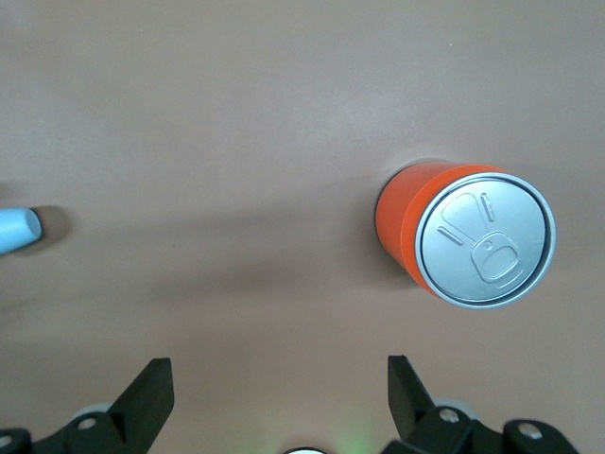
[INFO] pixel <308, 398> behind pixel <227, 119> (depth): 9.7 cm
[INFO] pixel <61, 241> behind pixel <417, 171> (depth): 10.9 cm
[INFO] pixel <24, 175> depth estimate: 61.2 cm
[INFO] pixel <336, 262> observed depth: 63.9 cm
